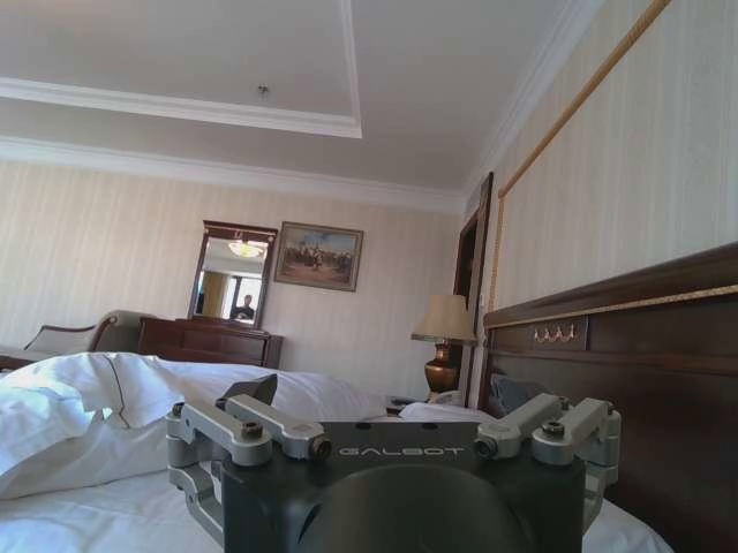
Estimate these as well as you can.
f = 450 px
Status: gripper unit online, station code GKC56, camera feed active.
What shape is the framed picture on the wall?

The framed picture is rectangular.

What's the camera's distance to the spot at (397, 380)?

4.18 metres

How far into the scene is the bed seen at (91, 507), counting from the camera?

0.80 metres

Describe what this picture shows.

A gripper is held over a bed with rumpled white bedding in a room with a dark wooden headboard, a lamp, a mirror above a wooden chest, and a framed painting on a striped wall.

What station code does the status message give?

GKC56

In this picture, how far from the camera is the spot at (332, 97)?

3.21 metres

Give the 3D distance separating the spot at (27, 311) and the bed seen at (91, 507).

4.57 metres

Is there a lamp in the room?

Yes, there is a lamp with a pale shade near the corner of the room.

